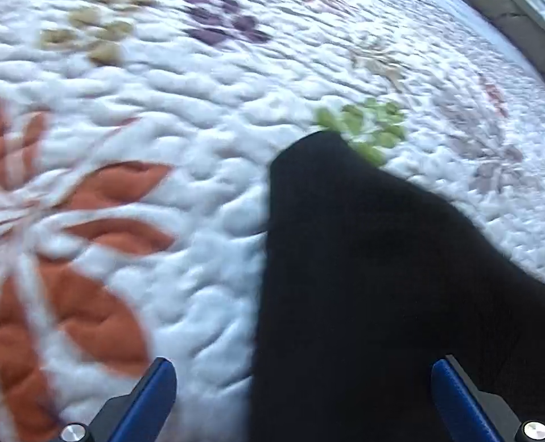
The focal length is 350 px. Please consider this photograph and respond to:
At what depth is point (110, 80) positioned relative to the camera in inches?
6.02

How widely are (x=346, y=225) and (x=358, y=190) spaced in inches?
0.79

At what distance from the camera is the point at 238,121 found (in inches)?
6.99

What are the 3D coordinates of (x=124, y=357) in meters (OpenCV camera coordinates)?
(-0.055, 0.048, 0.112)

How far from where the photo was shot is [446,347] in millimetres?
134

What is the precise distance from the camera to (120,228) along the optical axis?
0.130 m

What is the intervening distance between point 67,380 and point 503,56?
0.786 metres

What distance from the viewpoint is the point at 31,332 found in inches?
3.92

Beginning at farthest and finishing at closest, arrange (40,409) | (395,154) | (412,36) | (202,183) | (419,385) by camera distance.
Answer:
(412,36), (395,154), (202,183), (419,385), (40,409)

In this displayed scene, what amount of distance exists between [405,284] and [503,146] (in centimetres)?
28.7

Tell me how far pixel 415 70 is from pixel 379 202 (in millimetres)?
212

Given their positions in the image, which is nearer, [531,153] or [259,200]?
[259,200]

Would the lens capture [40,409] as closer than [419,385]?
Yes

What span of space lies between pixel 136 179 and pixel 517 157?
15.51 inches

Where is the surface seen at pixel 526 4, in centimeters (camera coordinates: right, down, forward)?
(59.3, -56.4, 56.3)

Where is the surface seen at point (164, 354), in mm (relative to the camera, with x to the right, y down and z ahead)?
(-41, 48, 119)

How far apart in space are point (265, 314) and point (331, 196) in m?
0.062

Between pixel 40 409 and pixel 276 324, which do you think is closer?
pixel 40 409

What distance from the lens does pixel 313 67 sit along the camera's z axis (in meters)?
0.228

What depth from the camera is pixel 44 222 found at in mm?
116

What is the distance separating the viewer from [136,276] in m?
0.126

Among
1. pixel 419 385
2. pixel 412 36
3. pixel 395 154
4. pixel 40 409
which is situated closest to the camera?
pixel 40 409

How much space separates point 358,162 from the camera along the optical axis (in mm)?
171
